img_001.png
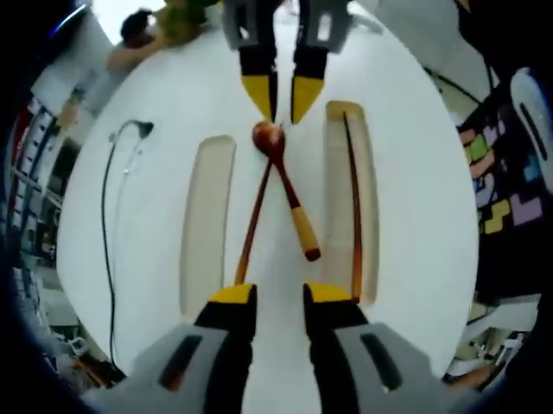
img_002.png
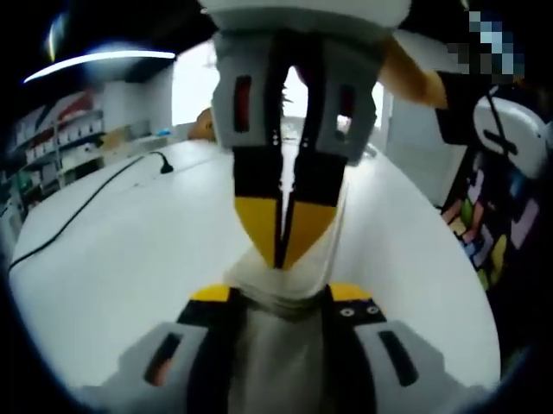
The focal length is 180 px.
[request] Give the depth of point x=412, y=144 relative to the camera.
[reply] Estimated at 167.2 cm.
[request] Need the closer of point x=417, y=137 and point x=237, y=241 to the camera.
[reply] Point x=237, y=241.
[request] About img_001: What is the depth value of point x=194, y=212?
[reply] I'd say 20.1 cm.
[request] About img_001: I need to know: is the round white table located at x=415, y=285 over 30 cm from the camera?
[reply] Nope
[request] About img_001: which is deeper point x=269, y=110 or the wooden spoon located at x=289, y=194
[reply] The wooden spoon located at x=289, y=194 is further away.
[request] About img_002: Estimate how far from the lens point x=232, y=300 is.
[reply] About 8.6 cm from the camera.
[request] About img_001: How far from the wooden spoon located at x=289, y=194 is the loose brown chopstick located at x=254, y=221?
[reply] roughly 4.6 cm
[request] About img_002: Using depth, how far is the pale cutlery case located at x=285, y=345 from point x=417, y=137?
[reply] Approximately 240.6 cm.
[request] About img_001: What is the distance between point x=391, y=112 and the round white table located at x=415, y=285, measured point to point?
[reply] Close to 24.4 cm.
